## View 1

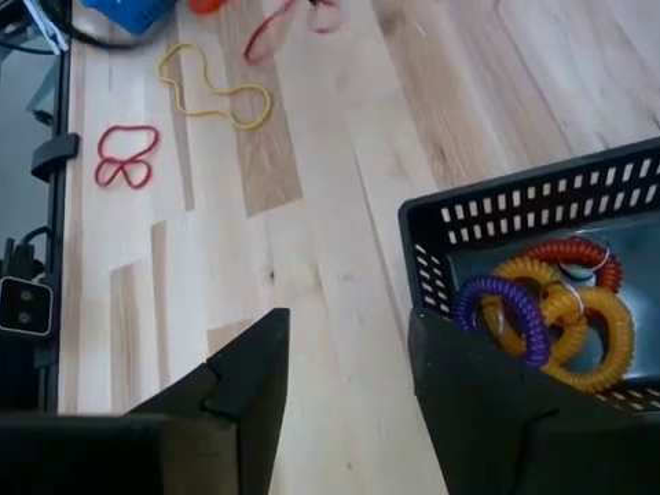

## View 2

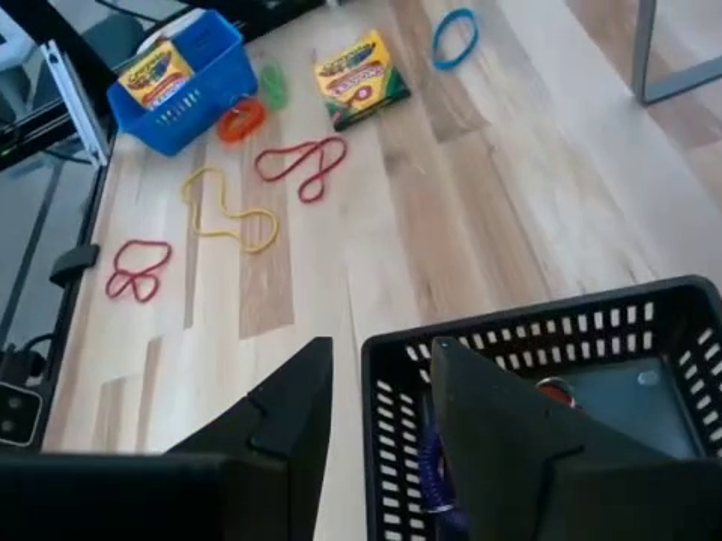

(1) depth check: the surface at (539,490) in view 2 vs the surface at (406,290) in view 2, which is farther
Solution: surface at (406,290) in view 2
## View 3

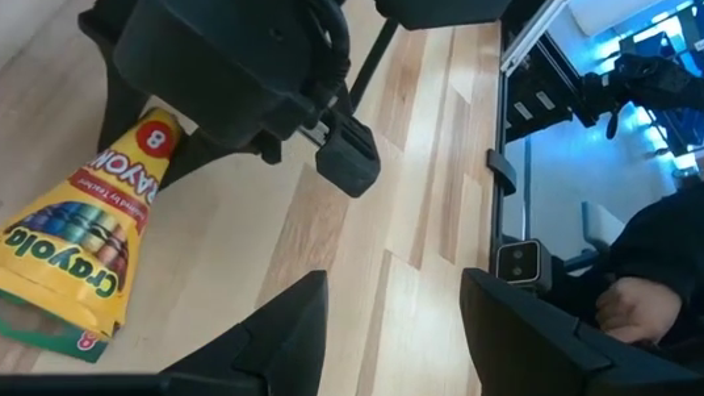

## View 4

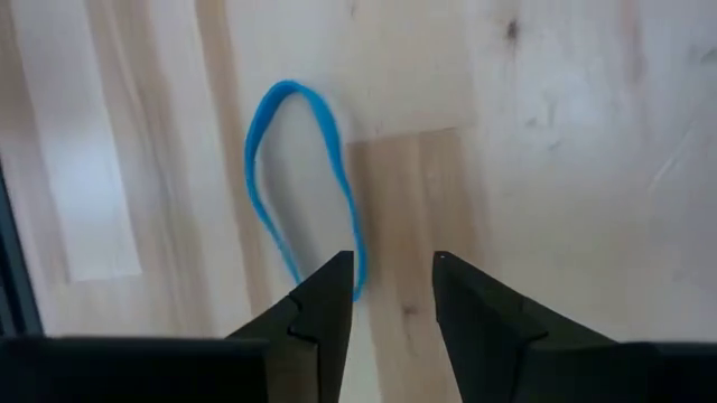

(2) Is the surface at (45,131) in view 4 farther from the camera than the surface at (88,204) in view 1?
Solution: Nope
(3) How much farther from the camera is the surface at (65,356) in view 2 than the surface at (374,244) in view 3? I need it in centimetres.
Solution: 9
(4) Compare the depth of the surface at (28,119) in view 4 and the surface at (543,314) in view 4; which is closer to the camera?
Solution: surface at (543,314) in view 4
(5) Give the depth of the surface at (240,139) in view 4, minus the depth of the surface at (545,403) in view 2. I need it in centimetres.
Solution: 5
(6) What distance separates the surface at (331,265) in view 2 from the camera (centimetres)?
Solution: 36
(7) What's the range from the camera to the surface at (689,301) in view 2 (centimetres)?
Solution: 21
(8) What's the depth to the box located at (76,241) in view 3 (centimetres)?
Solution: 18
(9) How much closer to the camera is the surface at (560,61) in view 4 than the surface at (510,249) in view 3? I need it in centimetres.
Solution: 32
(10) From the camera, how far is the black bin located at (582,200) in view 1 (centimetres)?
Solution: 23
